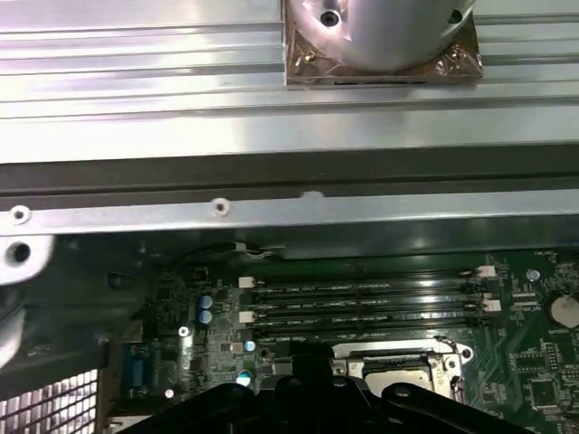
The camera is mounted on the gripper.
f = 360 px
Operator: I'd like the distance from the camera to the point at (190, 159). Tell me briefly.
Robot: Depth: 3.6 inches.
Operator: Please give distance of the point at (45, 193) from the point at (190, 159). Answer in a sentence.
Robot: They're about 1.5 inches apart.
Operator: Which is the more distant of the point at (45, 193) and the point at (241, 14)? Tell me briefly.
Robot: The point at (241, 14), by depth.
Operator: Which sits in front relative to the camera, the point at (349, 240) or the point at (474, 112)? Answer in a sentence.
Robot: The point at (349, 240) is nearer the lens.
